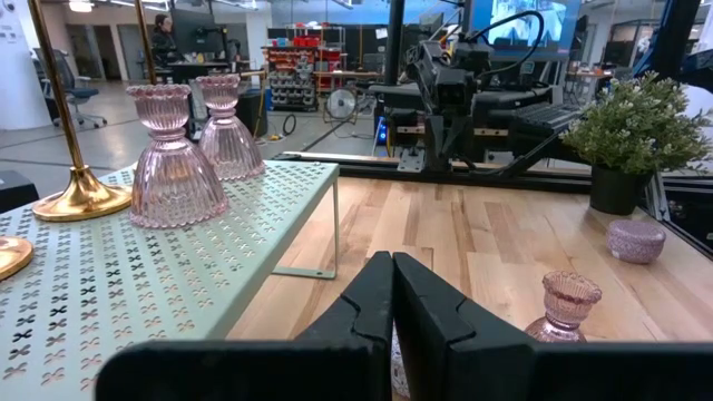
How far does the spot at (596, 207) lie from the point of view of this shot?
Roughly 63.9 cm.
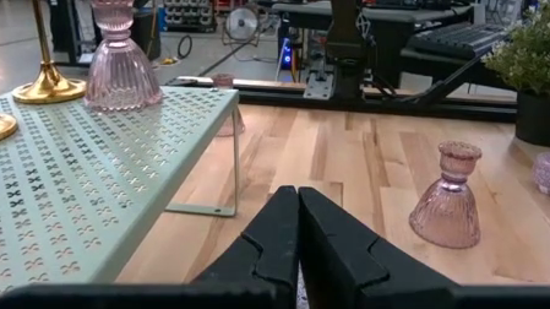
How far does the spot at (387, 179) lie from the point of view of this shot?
Roughly 54.0 cm.
